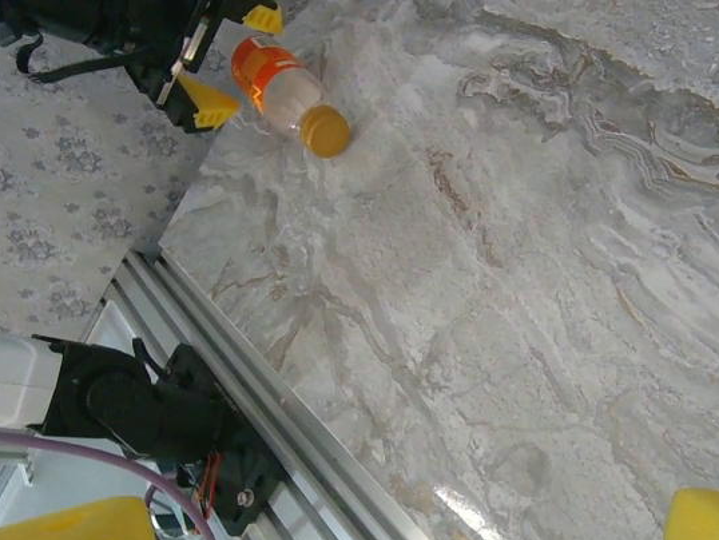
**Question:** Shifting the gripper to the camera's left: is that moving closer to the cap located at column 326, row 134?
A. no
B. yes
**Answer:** B.

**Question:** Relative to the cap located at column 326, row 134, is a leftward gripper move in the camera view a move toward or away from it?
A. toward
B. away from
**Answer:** A.

